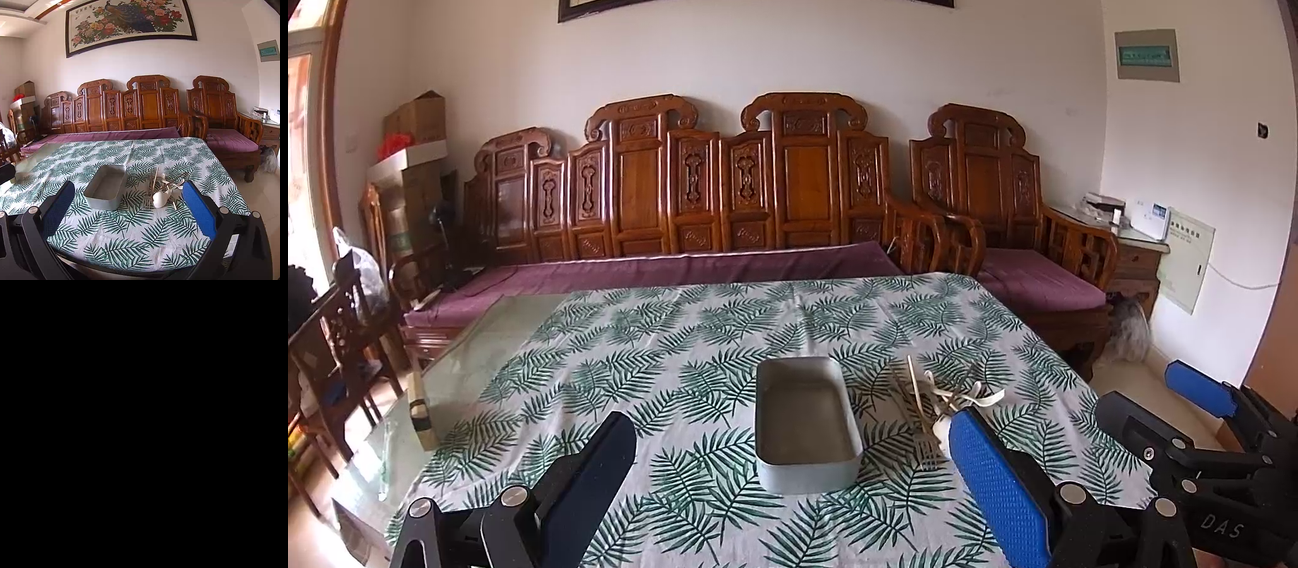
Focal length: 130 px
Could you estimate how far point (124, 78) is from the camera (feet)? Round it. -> 5 feet.
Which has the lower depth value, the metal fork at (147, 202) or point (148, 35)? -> The metal fork at (147, 202).
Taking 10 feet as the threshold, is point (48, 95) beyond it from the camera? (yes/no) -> No.
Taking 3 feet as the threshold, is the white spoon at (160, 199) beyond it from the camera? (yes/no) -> No.
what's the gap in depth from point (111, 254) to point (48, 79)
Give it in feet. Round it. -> 4 feet.
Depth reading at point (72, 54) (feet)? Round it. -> 5 feet.
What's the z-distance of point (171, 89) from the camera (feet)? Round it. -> 5 feet.
